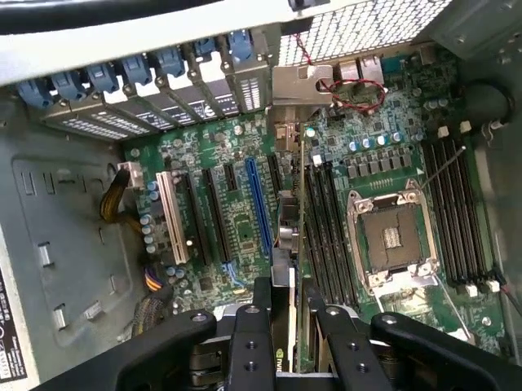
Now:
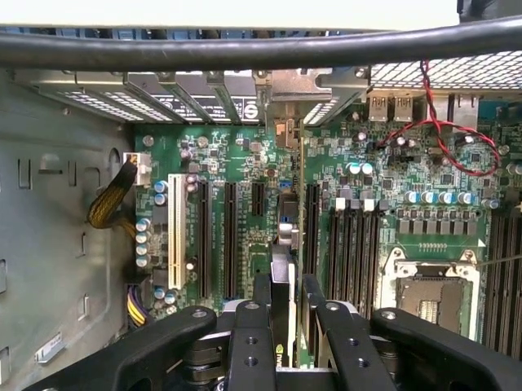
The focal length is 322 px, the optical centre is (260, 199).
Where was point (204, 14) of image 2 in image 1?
[138, 45]
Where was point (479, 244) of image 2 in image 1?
[419, 172]
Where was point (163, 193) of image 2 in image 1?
[155, 190]
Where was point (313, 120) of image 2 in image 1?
[255, 104]
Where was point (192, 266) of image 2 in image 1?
[191, 242]
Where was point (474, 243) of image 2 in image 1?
[414, 173]
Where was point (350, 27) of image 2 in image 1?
[226, 31]
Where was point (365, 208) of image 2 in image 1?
[315, 163]
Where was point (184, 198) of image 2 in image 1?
[173, 190]
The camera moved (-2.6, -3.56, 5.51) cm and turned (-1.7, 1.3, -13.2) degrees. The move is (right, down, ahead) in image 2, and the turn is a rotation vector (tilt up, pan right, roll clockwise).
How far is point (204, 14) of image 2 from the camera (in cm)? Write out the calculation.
Match in image 1: (138, 45)
Lens distortion: small
Corrected for the turn = (138, 45) rotated by (1.7, -1.3, 13.2) degrees = (168, 7)
Disparity in x = 168 − 204 = -36 px
Pixels from centre = 168 − 260 = -92 px
Depth = (focal length × move right − pixels from centre × move ahead) / disparity = (322 × (-2.6) − (-92) × 5.51) / (-36) = (-837.2 − (-506.92)) / (-36) = -330.28 / (-36) = 9.2 cm
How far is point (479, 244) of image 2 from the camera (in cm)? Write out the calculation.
Match in image 1: (419, 172)
Lens distortion: small
Corrected for the turn = (419, 172) rotated by (1.7, -1.3, 13.2) degrees = (413, 199)
Disparity in x = 413 − 479 = -66 px
Pixels from centre = 413 − 260 = 153 px
Depth = (focal length × move right − pixels from centre × move ahead) / disparity = (322 × (-2.6) − 153 × 5.51) / (-66) = (-837.2 − 843.03) / (-66) = -1680.23 / (-66) = 25.5 cm
